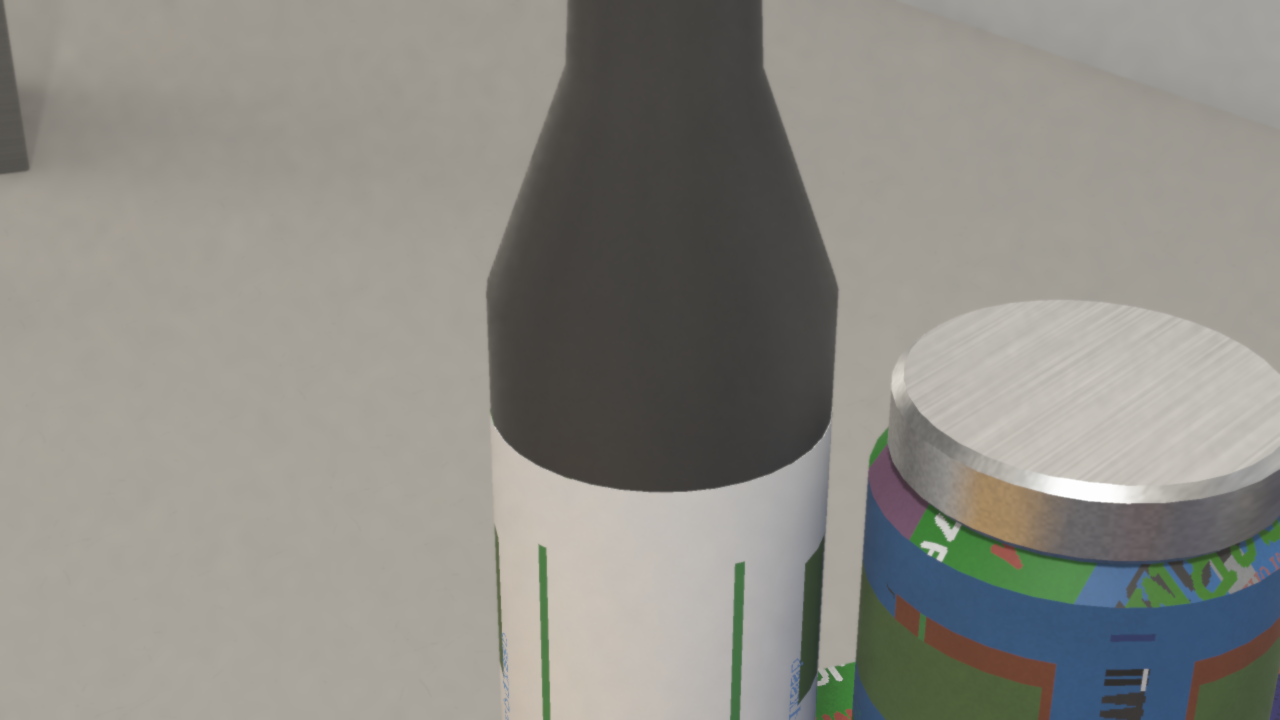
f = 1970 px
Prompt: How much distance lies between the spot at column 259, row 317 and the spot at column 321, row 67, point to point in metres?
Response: 0.94 m.

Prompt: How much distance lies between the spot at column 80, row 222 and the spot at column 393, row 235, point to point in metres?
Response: 0.45 m.

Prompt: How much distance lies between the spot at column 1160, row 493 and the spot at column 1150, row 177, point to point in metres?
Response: 2.72 m.

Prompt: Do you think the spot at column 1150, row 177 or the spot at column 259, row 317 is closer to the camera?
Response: The spot at column 259, row 317.

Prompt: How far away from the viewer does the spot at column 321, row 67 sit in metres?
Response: 3.35 m.

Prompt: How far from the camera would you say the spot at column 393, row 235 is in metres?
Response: 2.74 m.

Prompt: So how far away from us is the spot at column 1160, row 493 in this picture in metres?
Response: 0.31 m.

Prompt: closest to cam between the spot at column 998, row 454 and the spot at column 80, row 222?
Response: The spot at column 998, row 454.

